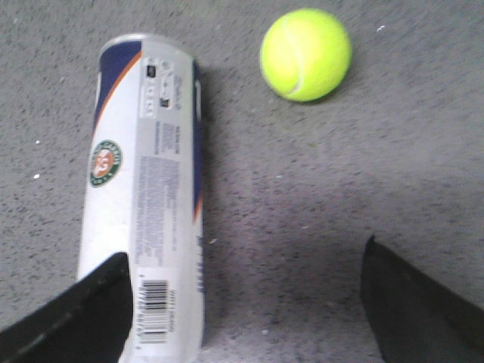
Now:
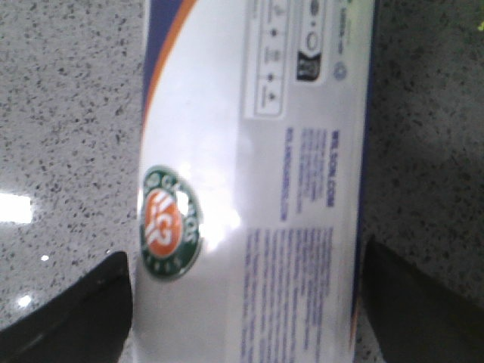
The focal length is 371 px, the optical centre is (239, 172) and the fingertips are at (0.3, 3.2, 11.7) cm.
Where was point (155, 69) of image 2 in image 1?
[103, 102]
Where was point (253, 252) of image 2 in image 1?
[143, 165]
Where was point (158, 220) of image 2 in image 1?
[101, 161]
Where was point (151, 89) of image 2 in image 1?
[101, 110]
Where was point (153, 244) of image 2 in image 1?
[98, 171]
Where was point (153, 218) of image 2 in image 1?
[98, 162]
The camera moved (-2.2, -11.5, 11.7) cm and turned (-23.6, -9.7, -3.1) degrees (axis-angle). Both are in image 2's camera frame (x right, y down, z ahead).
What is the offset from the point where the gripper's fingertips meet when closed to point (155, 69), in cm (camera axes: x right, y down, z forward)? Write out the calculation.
In image 1: (103, 102)
Lens distortion: small
Corrected for the turn = (103, 102) rotated by (23.6, 9.7, 3.1) degrees = (162, -79)
Parallax in y = -79 - 69 = -148 px
Pixels from centre = -79 - 172 = -251 px
Depth = (focal length × move down - pixels from centre × move ahead) / parallax = (371 × (-11.5) - (-251) × 11.7) / (-148) = (-4266.5 - (-2936.7)) / (-148) = -1329.8 / (-148) = 9.0 cm
Right of the camera = (x - centre x) × depth / focal length = (155 - 239) × 9.0 / 371 = -2.0 cm
Down from the camera = (y - centre y) × depth / focal length = (69 - 172) × 9.0 / 371 = -2.5 cm
Offset = (right, down, depth) - fingertips = (-2.0, -2.5, 9.0) - (0.3, 3.2, 11.7) = (-2.3, -5.7, -2.7) cm
Would the fingertips close on that exact spot? no
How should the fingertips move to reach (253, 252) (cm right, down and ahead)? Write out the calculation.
In image 1: (143, 165)
Lens distortion: small
Corrected for the turn = (143, 165) rotated by (23.6, 9.7, 3.1) degrees = (207, 0)
Parallax in y = 0 - 252 = -252 px
Pixels from centre = 0 - 172 = -172 px
Depth = (focal length × move down - pixels from centre × move ahead) / parallax = (371 × (-11.5) - (-172) × 11.7) / (-252) = (-4266.5 - (-2012.4)) / (-252) = -2254.1 / (-252) = 8.9 cm
Right of the camera = (x - centre x) × depth / focal length = (253 - 239) × 8.9 / 371 = 0.3 cm
Down from the camera = (y - centre y) × depth / focal length = (252 - 172) × 8.9 / 371 = 1.9 cm
Offset = (right, down, depth) - fingertips = (0.3, 1.9, 8.9) - (0.3, 3.2, 11.7) = (0.0, -1.3, -2.8) cm
Would the fingertips close on that exact spot? no
